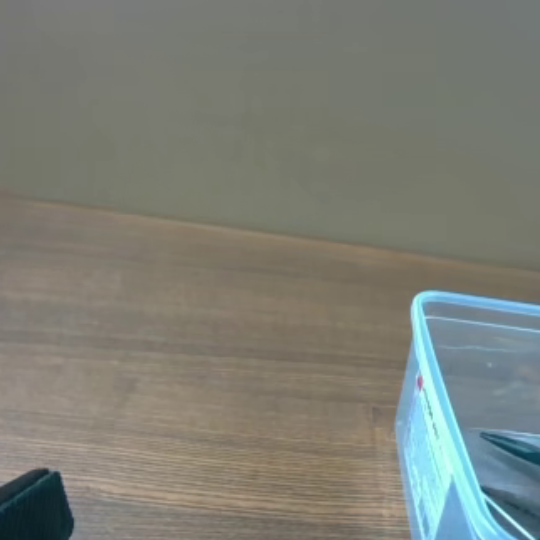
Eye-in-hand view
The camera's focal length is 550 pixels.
Is the container @ (x=438, y=438) found on the right side of the jaws from the camera's view? Reply YES or NO.
YES.

how far forward must the claw go to be level with the container @ (x=438, y=438)
Measure in centimetres.
12.3 centimeters.

